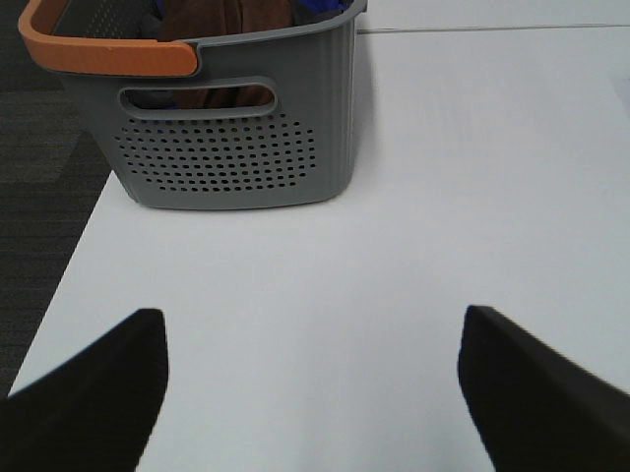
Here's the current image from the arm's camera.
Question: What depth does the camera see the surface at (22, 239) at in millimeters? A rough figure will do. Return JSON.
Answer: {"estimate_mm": 1385}

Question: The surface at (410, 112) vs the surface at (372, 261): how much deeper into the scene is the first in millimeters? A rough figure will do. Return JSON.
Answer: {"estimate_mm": 131}

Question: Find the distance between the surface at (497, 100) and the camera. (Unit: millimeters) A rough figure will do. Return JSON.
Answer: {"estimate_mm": 573}

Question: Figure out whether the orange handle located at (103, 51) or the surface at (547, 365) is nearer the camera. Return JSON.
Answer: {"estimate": "surface at (547, 365)"}

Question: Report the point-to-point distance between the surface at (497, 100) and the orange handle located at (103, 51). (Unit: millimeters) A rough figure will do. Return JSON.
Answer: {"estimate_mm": 434}

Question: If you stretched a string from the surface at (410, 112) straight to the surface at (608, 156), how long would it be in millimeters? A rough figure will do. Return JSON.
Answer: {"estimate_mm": 208}

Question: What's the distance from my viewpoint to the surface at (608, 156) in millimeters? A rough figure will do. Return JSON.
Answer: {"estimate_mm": 502}

